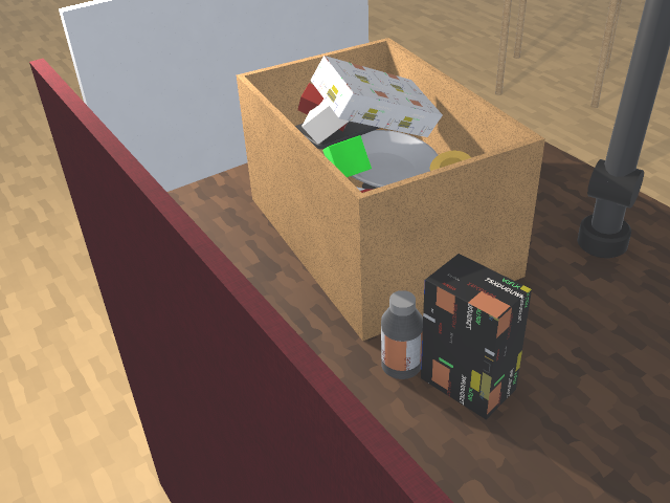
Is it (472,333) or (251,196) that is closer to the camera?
(472,333)

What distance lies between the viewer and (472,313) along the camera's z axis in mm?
781

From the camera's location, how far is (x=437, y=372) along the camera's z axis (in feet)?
2.88

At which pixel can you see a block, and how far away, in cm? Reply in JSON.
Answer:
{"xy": [349, 156], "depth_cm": 93.5}

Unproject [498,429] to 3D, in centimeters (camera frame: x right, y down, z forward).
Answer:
(18.5, 20.1, 84.2)

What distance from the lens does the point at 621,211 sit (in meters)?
1.04

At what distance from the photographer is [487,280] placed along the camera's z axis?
2.638 feet

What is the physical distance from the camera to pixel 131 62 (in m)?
1.42

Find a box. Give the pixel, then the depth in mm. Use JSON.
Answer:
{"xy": [375, 97], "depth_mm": 962}

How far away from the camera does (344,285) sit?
3.141 feet

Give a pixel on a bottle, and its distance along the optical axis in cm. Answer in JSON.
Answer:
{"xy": [401, 336], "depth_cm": 86.4}

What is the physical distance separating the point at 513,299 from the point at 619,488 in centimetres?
22.5

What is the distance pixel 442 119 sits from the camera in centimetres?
110.0

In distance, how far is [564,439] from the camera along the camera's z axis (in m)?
0.83

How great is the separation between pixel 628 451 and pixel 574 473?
7.1 cm

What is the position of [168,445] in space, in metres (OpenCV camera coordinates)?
(-0.294, 0.342, 1.312)

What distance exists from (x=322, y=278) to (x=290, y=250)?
4.32 inches

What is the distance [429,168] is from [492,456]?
429 mm

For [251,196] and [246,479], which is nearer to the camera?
[246,479]

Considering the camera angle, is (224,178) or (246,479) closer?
(246,479)
